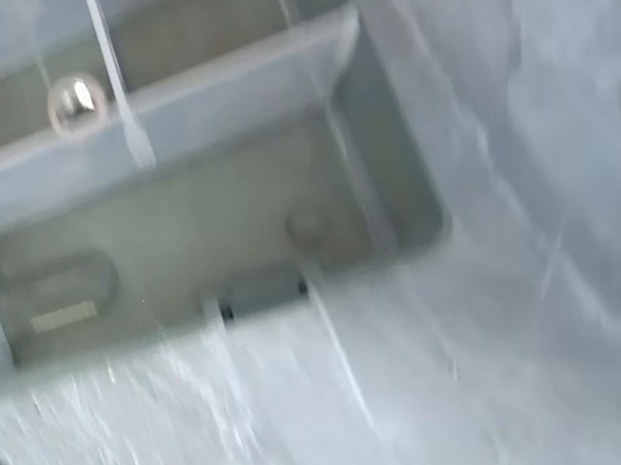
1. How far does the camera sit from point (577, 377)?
It's about 0.243 metres away.
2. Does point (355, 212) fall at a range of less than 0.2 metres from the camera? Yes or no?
No.
